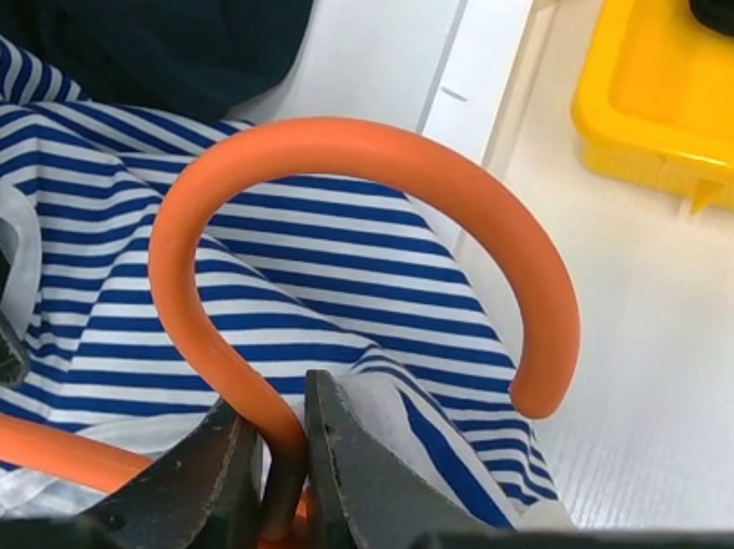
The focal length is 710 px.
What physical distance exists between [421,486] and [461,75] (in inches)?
10.42

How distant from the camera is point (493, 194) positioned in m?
0.084

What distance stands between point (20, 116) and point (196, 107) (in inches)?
2.94

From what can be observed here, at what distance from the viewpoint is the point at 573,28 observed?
34.7cm

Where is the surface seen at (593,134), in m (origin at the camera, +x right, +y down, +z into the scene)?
(0.083, -0.052, 0.272)

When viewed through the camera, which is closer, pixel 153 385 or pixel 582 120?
pixel 153 385

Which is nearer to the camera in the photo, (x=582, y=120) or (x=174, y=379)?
(x=174, y=379)

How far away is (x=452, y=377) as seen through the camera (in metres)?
0.267

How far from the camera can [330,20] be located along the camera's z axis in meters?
0.355

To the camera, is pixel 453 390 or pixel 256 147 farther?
pixel 453 390

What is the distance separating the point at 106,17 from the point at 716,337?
0.301 metres

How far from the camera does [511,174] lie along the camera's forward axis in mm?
330

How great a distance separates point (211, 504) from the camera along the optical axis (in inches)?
3.10

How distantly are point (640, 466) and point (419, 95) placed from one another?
19.0cm

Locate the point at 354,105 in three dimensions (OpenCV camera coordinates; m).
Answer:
(-0.007, -0.081, 0.343)

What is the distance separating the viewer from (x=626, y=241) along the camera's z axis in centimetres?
31.9

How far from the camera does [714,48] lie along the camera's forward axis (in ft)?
1.111

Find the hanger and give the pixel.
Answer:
[357,134]
